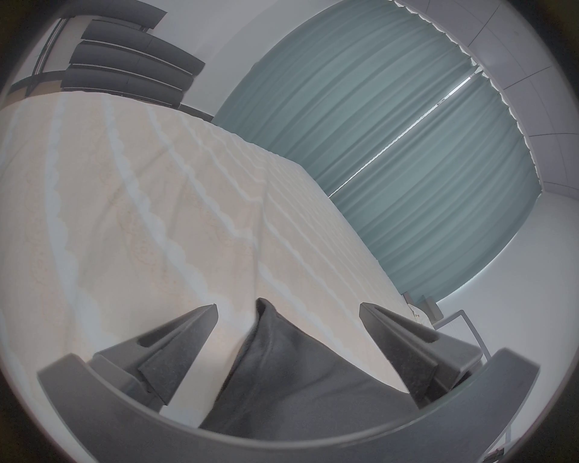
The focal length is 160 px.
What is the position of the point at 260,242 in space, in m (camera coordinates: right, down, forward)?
(-0.037, 0.014, 0.196)

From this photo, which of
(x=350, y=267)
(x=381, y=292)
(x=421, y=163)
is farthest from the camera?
(x=421, y=163)

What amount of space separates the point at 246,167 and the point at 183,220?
0.231 m

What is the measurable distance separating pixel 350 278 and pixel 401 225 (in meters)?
1.208

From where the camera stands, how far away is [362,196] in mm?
1260

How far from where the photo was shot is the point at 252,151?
443mm

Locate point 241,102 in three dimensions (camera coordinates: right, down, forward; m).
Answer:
(-0.528, -1.425, 1.375)

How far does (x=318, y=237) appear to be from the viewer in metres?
0.379

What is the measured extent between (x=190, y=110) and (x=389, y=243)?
8.352 feet

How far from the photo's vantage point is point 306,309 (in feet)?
0.584

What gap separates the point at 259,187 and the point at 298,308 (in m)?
0.231

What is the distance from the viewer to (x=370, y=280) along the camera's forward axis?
0.524 m

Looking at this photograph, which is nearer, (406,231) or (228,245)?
(228,245)

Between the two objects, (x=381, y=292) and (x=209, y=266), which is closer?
(x=209, y=266)

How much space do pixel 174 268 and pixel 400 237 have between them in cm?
158.5

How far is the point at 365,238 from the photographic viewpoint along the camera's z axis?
134.2 cm

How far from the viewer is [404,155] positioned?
1052 mm

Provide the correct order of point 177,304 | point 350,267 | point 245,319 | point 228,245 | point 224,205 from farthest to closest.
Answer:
point 350,267
point 224,205
point 228,245
point 245,319
point 177,304

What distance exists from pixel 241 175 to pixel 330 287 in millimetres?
258

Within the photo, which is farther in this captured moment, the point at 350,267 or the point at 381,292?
the point at 381,292

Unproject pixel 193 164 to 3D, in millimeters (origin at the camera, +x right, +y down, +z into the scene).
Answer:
(-133, -93, 186)

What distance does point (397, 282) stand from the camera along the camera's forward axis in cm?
136.5

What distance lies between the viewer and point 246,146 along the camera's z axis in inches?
17.16
